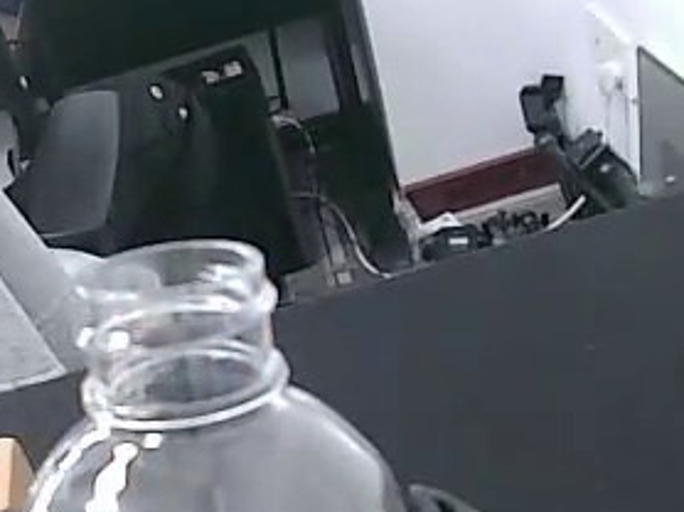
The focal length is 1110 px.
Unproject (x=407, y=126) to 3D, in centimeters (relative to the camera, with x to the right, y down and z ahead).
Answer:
(9.2, -18.4, 164.0)

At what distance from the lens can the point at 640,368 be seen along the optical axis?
382 mm

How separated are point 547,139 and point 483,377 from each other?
46.40 inches

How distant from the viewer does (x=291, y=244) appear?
4.961 ft

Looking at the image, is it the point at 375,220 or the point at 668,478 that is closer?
the point at 668,478

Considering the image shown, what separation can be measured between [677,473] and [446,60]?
130.5 centimetres

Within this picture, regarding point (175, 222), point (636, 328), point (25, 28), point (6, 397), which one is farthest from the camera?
point (25, 28)

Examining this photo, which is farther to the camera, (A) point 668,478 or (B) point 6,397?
(B) point 6,397

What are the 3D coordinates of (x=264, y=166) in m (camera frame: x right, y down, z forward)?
(-0.103, -0.118, 1.489)

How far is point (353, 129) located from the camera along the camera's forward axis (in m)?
1.629

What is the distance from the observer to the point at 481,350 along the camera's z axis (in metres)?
0.410

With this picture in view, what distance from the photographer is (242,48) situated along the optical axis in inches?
60.30

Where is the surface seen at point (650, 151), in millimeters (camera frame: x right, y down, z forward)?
(351, -117, 1324)

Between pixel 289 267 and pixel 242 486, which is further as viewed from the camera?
pixel 289 267

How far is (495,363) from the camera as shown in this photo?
40.1 centimetres

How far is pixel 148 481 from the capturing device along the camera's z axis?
0.111m

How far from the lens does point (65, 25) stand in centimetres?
144.0

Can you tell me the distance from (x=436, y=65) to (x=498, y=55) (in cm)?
8.4

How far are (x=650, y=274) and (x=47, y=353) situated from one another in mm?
336

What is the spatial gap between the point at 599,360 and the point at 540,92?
1221 millimetres

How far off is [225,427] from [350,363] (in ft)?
1.019

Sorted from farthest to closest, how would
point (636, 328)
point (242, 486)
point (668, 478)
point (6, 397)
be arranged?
point (6, 397) → point (636, 328) → point (668, 478) → point (242, 486)

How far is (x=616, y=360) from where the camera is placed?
1.272 feet
